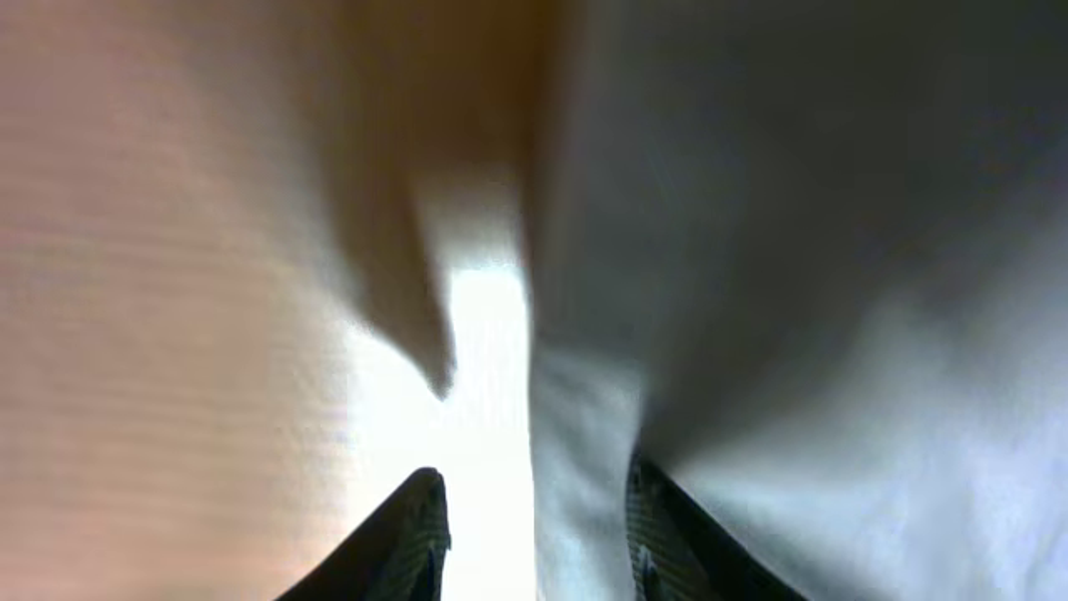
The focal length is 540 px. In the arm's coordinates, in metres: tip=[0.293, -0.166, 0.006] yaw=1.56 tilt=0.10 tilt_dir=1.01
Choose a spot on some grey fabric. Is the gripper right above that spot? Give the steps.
Grey fabric: at (803, 277)
Going straight down, the gripper lands at: (526, 424)
Error right in the picture: about 0.051 m
Error up in the picture: about 0.032 m
Picture right, in the arm's axes = (cos(yaw), sin(yaw)) = (cos(1.56), sin(1.56)) = (0.011, 1.000)
Picture up, in the arm's axes = (-sin(yaw), cos(yaw)) = (-1.000, 0.011)
Move = error right * picture right + error up * picture up = 0.051 * (0.011, 1.000) + 0.032 * (-1.000, 0.011) = (-0.031, 0.051) m
New position = tip + move = (0.293, -0.166) + (-0.031, 0.051) = (0.262, -0.115) m
Distance to move = sqrt((-0.031)^2 + 0.051^2) = 0.060 m
Lined up (within 0.02 m)? 0.060 >= 0.02, so no
